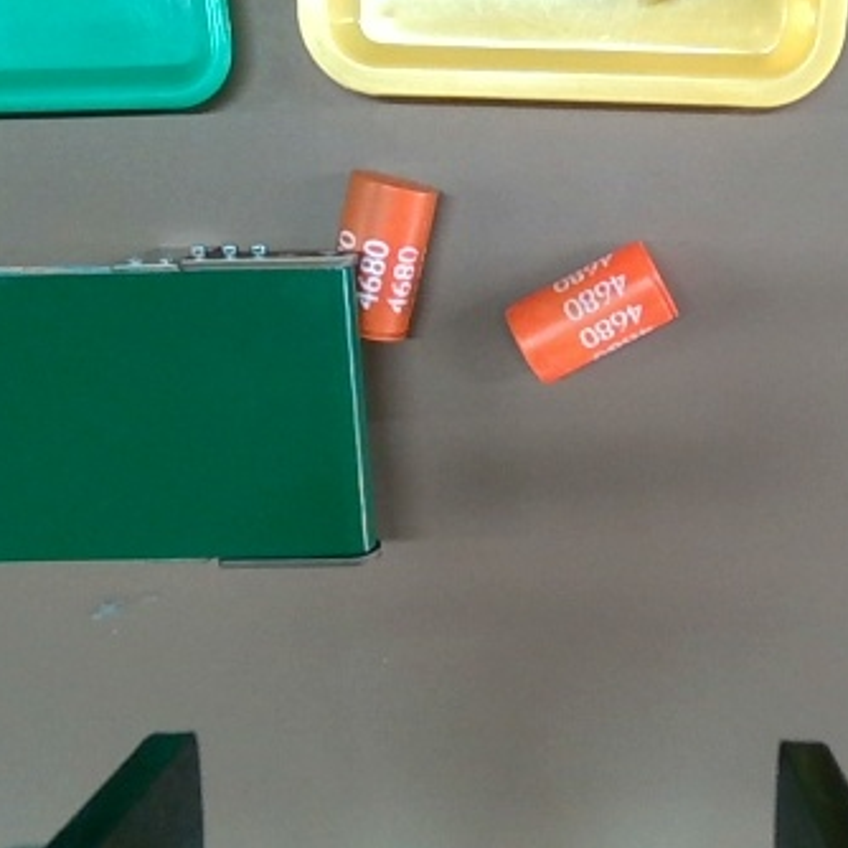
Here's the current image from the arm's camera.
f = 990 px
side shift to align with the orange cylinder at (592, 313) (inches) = right: 1.2
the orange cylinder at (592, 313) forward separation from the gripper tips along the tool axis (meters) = 0.350
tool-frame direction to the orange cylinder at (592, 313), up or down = up
